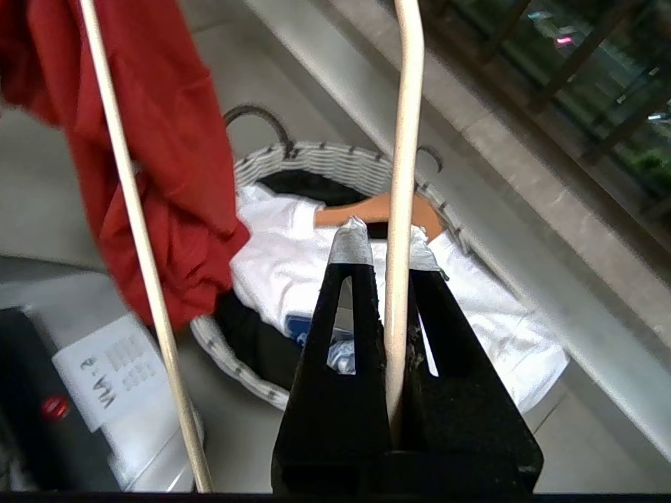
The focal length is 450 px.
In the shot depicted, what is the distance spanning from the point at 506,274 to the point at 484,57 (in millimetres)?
411

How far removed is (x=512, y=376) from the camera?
432 millimetres

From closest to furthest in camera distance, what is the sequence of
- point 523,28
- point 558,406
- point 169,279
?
point 169,279 < point 523,28 < point 558,406

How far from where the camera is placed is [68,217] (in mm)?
897

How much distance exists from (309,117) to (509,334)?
0.821 meters

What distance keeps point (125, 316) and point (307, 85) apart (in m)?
0.751

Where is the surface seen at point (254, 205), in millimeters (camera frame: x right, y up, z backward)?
(-105, 60, -589)

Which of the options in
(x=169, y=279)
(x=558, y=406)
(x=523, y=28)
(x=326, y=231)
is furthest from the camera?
(x=558, y=406)

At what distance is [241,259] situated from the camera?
0.544 m

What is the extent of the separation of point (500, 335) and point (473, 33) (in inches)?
23.41

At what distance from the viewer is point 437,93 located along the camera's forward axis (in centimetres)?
80.3

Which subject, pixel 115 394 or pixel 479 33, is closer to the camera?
pixel 115 394

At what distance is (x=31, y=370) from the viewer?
50.1cm

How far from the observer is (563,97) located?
29.14 inches

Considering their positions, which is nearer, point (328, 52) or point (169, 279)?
point (169, 279)

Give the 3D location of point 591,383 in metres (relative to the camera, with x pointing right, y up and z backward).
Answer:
(0.495, -0.256, -0.859)

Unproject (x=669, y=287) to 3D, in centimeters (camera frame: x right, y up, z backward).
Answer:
(53.9, -5.8, -71.6)

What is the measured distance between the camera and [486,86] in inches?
30.94

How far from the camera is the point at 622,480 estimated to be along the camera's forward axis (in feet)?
2.764

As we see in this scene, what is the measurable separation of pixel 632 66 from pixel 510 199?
255 mm

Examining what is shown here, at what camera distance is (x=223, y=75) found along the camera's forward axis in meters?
1.145

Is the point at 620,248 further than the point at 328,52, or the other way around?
the point at 328,52

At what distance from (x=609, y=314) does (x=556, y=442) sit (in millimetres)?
286
